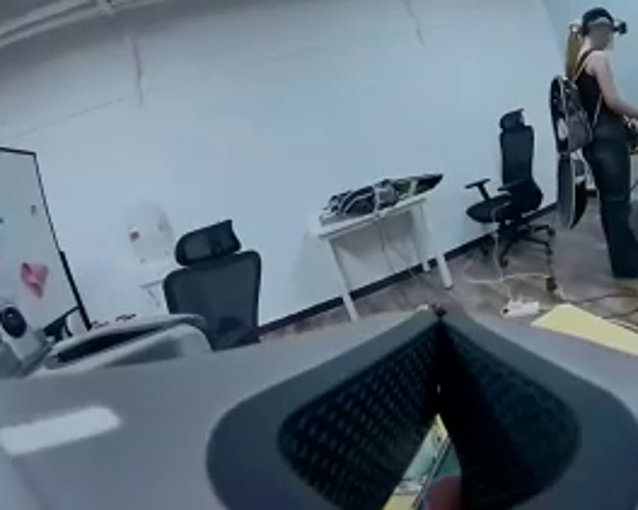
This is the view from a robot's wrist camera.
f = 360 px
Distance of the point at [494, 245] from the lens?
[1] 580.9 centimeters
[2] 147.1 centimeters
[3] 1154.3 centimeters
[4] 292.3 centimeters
4
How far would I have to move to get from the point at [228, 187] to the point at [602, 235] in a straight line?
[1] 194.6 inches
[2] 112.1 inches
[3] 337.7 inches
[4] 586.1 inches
2
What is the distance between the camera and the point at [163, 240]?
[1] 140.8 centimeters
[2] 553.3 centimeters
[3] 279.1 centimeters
3
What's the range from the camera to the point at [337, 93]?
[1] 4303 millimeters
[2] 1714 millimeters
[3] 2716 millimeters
3
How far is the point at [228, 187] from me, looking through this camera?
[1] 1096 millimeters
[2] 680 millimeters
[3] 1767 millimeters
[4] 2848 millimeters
4
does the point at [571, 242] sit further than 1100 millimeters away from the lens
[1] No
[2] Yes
2
